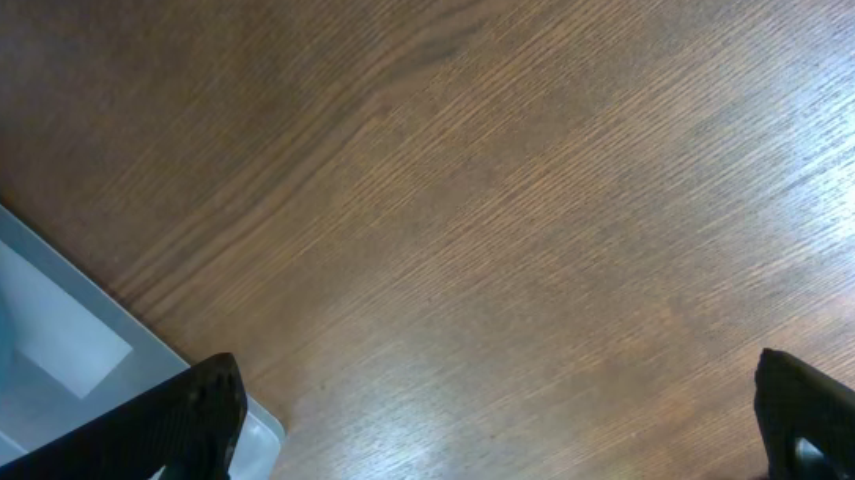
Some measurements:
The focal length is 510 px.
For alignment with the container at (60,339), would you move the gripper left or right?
left
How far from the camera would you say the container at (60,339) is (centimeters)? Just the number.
32.8
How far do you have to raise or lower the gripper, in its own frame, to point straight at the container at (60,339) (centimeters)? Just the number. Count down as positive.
15.0
